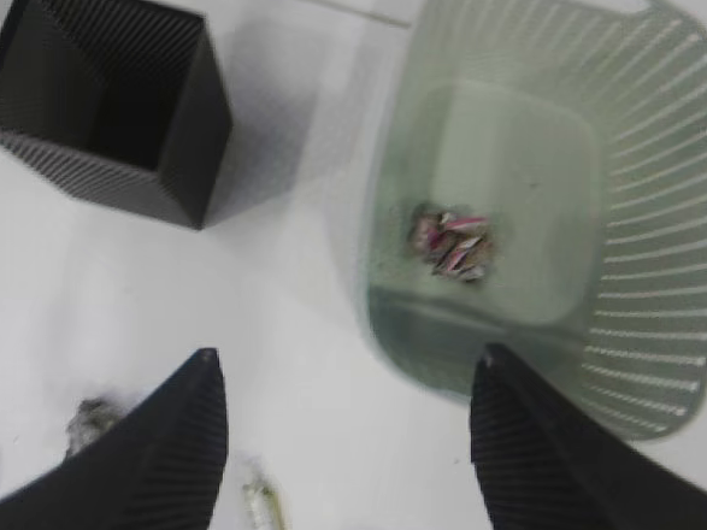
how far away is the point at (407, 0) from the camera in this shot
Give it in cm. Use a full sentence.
From where the picture was taken, the point at (407, 0) is about 35.8 cm away.
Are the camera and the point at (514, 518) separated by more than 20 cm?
no
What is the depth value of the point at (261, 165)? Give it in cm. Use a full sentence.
The point at (261, 165) has a depth from the camera of 33.2 cm.
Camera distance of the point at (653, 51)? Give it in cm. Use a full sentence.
The estimated depth of the point at (653, 51) from the camera is 30.0 cm.
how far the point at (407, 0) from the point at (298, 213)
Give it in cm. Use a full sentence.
The distance from the point at (407, 0) to the point at (298, 213) is 15.1 cm.
